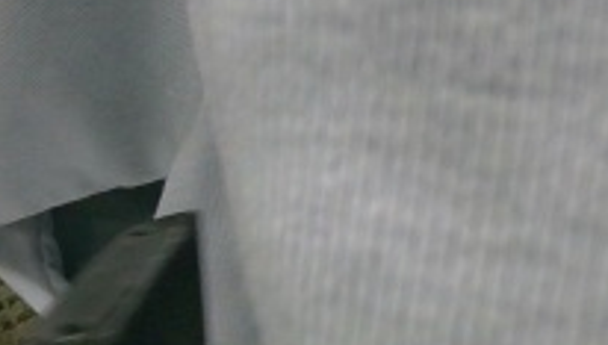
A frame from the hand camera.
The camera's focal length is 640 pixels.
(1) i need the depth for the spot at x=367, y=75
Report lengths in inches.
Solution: roughly 2.2 in
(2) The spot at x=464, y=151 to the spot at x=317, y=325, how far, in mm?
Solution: roughly 21 mm
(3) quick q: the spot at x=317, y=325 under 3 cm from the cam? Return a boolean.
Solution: false
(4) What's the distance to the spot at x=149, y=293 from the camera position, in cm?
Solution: roughly 8.2 cm
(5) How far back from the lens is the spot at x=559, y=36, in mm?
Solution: roughly 50 mm
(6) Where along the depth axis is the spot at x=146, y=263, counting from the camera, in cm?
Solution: roughly 8.8 cm
